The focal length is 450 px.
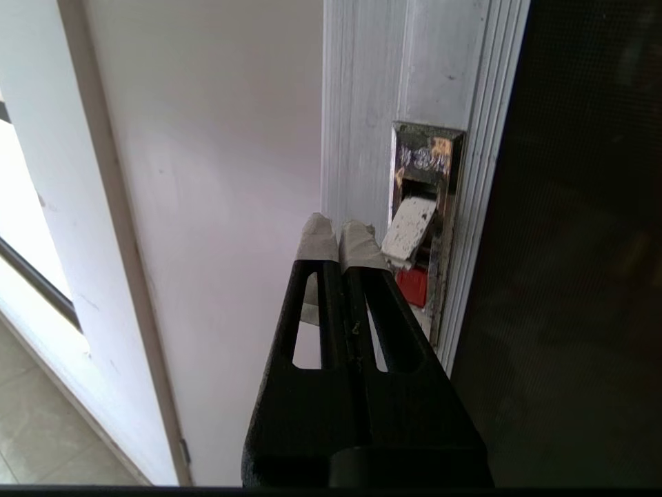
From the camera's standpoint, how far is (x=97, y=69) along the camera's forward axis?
69.4cm

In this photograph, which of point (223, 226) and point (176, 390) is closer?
point (223, 226)

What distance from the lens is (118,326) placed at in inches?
40.71

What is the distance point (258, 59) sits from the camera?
471mm

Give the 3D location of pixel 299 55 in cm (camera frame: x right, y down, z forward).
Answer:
(-3.1, -18.8, 43.6)

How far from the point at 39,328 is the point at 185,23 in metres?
1.68

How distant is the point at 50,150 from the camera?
0.88 metres

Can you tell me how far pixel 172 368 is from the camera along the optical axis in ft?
3.30

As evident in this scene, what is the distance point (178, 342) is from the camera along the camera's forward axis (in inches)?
36.21

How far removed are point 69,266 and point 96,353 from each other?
0.32m

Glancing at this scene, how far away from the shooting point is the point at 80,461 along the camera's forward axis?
1609mm

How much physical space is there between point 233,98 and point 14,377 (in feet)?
6.92

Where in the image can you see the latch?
[417, 228]

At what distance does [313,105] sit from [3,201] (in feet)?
5.82

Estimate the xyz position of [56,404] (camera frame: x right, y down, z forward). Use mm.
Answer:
(-1174, 665, 1824)

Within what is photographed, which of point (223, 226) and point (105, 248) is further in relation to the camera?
point (105, 248)

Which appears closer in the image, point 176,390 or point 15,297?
point 176,390

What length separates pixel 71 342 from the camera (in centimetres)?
143.7
